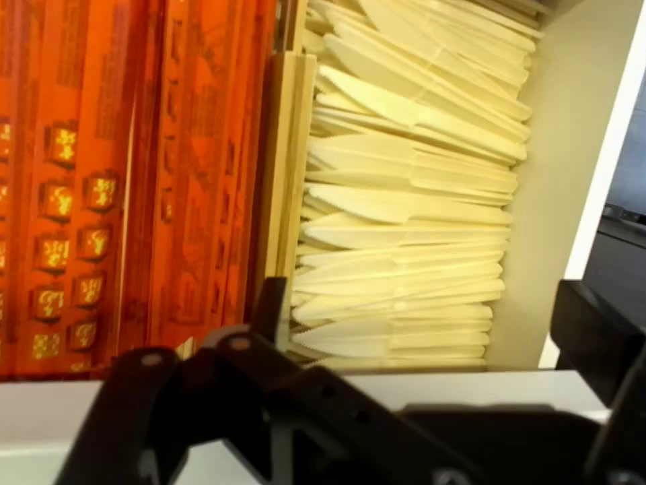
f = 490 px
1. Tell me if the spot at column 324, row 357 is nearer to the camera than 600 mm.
Yes.
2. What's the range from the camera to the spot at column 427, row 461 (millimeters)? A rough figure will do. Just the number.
72
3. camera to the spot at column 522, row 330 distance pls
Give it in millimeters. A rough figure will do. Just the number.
330
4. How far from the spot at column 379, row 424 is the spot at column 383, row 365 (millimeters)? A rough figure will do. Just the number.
252
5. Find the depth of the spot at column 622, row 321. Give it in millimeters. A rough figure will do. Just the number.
127
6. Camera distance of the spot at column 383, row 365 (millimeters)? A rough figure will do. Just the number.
326
